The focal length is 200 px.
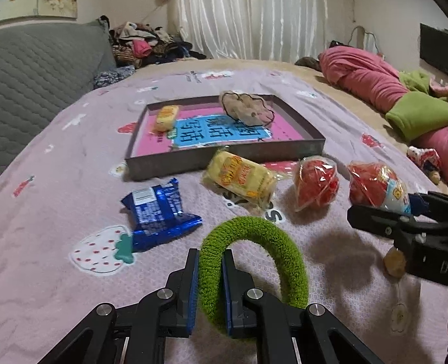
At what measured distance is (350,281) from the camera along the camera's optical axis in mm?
133

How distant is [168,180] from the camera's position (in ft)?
0.85

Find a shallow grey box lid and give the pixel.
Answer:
(199, 160)

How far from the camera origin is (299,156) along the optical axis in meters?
0.29

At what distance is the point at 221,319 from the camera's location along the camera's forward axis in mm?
82

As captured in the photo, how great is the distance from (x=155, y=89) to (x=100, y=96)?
0.796 ft

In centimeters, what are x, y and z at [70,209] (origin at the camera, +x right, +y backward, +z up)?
(-20.0, -20.4, -3.1)

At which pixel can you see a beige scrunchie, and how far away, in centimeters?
[247, 108], 35.7 centimeters

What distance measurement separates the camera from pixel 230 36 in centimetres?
201.1

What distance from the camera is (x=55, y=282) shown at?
12.5 cm

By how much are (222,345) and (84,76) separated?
130.6 centimetres

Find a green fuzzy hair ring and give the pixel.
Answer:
(257, 257)

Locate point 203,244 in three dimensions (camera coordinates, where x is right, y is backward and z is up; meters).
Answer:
(-0.012, -0.115, -0.037)

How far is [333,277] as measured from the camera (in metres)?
0.14

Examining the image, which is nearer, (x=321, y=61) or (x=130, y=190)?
(x=130, y=190)

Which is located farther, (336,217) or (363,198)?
(336,217)

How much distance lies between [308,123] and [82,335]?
391 mm

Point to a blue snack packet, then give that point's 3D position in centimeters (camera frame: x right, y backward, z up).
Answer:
[160,215], at (-5.9, -17.9, -3.0)

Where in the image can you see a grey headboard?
(21, 78)

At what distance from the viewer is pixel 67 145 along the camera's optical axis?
1.114 ft

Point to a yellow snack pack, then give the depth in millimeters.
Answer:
(167, 117), 354 millimeters

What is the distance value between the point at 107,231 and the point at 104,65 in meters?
1.49
